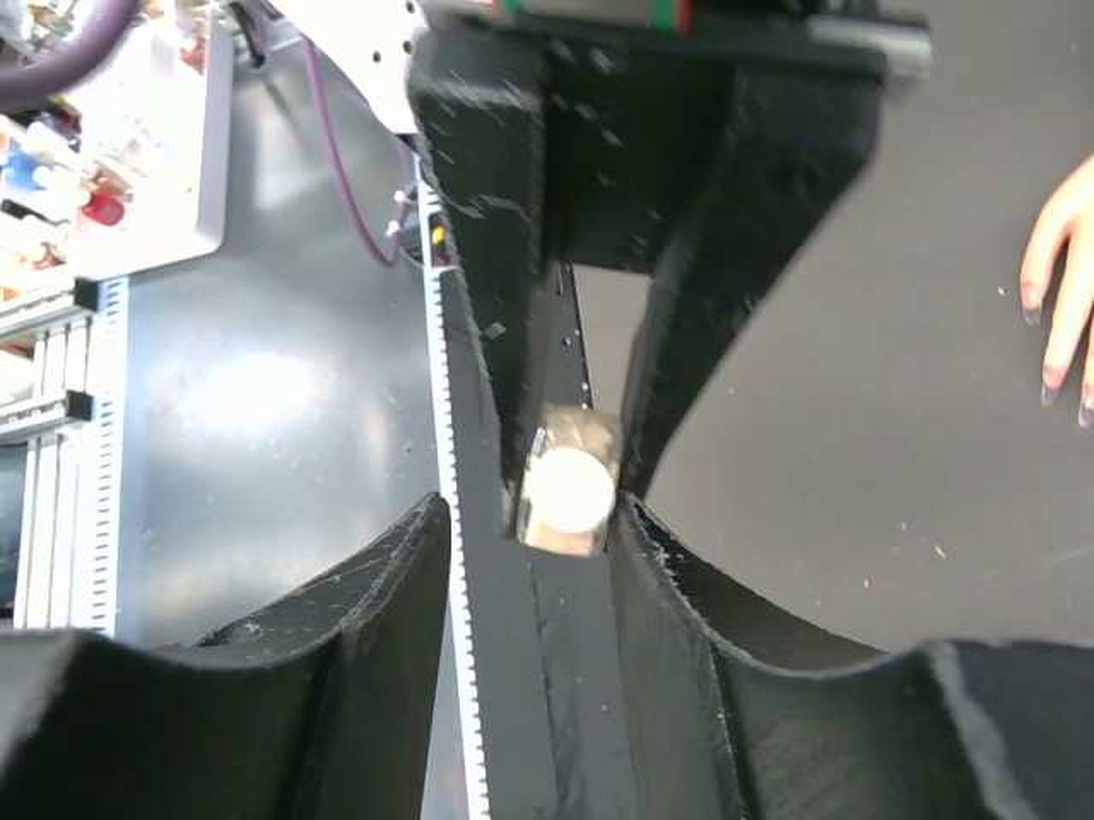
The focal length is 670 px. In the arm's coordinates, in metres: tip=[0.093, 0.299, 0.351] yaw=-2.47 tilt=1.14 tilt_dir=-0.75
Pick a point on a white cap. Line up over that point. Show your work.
White cap: at (571, 494)
Going straight down, the gripper lands at: (542, 510)
Gap right in the image ≈ 0.015 m
Gap up in the image ≈ 0.000 m
Image right, in the arm's axes = (cos(yaw), sin(yaw)) = (cos(-2.47), sin(-2.47)) = (-0.783, -0.622)
Image up, in the arm's axes = (-sin(yaw), cos(yaw)) = (0.622, -0.783)
Move = gap right * image right + gap up * image up = 0.015 * (-0.783, -0.622) + 0.000 * (0.622, -0.783) = (-0.012, -0.009) m
Target = tip + move = (0.093, 0.299) + (-0.012, -0.009) = (0.081, 0.290) m
Length of the move = sqrt((-0.012)^2 + (-0.009)^2) = 0.015 m
Already lined up (within 0.02 m)? 0.015 < 0.02, so yes
